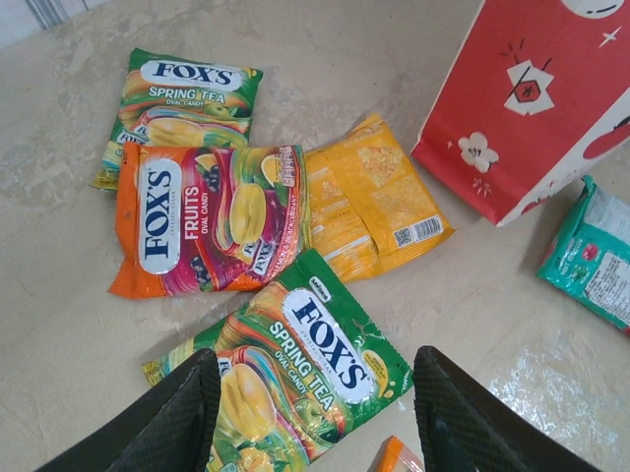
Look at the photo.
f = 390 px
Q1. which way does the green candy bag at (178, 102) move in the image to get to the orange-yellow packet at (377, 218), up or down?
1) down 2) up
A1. 1) down

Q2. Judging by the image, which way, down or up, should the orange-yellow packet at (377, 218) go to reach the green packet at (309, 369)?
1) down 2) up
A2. 1) down

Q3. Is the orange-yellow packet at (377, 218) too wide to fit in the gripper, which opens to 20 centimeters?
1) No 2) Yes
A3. 1) No

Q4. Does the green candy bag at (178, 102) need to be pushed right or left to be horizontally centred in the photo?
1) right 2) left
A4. 1) right

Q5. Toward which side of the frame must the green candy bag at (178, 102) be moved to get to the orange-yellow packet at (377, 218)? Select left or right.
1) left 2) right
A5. 2) right

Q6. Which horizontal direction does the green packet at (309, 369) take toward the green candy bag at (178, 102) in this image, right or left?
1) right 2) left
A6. 2) left

